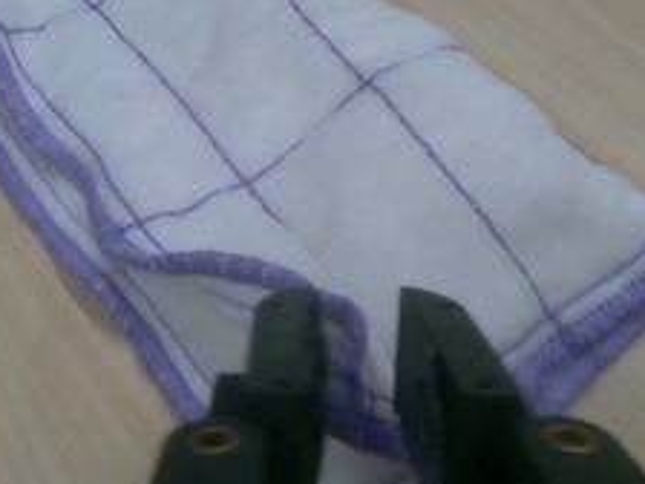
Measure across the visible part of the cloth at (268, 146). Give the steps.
True size ≈ 12.5 cm
Opposite edges: (90, 288), (427, 22)
Size in the image = √((427 - 90)² + (288 - 22)²) = 429 px
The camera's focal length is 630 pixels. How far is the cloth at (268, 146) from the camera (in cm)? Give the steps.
Depth = focal length × true size / size in the image = 630 × 12.5 / 429 = 18.4 cm
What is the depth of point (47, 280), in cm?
16.9
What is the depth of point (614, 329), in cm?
15.4
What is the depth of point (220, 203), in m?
0.170
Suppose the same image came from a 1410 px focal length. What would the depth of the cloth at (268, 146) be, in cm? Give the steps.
Depth = focal length × true size / size in the image = 1410 × 12.5 / 429 = 41.1 cm
